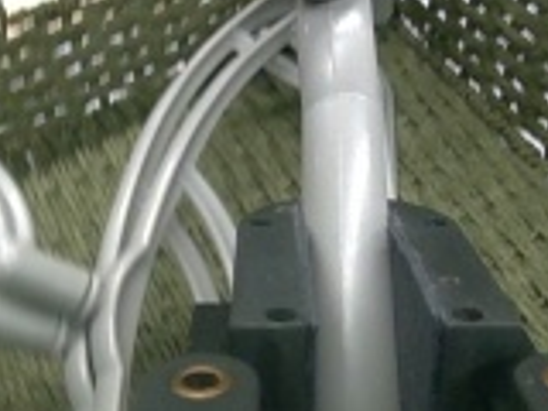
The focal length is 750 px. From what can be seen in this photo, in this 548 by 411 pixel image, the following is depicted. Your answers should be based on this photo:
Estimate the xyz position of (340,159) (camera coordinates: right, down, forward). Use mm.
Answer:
(11, -8, 123)

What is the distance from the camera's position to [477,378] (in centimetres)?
7.8

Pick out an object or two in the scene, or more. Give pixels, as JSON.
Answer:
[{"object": "grey plastic hanger", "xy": [344, 248]}]

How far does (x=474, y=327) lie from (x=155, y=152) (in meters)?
0.18

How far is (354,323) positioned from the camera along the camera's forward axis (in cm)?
9.8

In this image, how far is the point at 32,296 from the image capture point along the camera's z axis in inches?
7.29

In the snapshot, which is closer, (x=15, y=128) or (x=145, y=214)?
(x=145, y=214)

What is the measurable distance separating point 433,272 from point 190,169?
0.533 ft

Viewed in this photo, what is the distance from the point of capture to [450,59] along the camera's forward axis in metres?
0.33

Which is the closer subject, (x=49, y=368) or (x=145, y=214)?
(x=145, y=214)

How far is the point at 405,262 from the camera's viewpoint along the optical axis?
0.306 ft

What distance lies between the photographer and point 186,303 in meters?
0.28

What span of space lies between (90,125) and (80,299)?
0.512 ft

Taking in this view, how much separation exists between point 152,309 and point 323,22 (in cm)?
16.2

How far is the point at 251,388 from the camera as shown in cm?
7.1

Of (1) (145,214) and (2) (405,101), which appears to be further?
(2) (405,101)

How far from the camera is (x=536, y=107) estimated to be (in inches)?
11.47

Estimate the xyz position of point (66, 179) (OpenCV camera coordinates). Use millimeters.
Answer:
(-88, -11, 318)
